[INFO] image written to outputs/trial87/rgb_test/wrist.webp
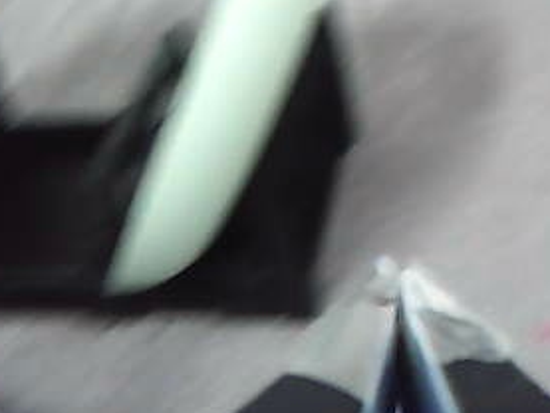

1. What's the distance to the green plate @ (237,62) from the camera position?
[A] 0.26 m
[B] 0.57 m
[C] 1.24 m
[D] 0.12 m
A
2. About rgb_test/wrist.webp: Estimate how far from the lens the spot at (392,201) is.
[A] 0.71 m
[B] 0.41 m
B
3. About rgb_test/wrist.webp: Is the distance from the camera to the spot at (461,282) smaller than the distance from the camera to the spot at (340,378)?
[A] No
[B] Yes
A
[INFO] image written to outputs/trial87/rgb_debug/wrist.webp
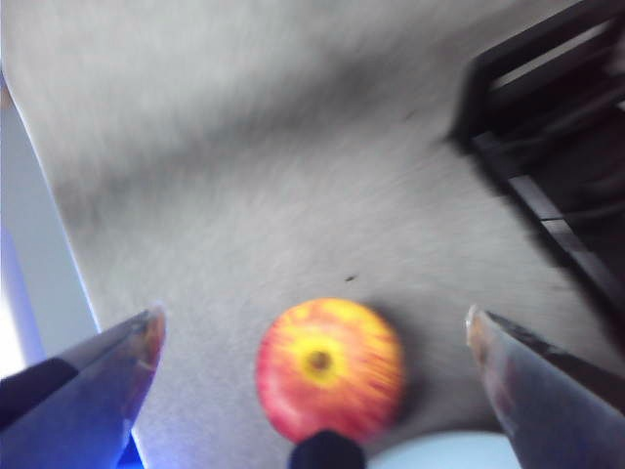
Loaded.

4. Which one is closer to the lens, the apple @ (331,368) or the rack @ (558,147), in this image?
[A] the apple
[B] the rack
A
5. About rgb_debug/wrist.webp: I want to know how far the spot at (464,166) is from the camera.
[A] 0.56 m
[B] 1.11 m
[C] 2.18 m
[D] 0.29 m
D
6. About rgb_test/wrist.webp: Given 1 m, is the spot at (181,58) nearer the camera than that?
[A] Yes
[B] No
A
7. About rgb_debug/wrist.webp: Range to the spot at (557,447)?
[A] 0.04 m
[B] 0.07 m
B
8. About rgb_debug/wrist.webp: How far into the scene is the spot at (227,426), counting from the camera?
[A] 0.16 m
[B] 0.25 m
B
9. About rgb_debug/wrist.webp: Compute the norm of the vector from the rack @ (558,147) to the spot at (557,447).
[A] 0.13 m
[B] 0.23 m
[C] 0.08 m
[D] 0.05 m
B
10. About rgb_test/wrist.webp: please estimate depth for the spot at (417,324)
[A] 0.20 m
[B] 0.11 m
B
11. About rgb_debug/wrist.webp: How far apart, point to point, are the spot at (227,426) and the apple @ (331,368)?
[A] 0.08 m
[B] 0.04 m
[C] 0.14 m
A
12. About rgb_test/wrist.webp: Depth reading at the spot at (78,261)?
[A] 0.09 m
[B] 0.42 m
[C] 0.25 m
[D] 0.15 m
B
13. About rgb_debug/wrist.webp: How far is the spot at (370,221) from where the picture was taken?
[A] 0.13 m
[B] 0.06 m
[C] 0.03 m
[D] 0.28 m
D
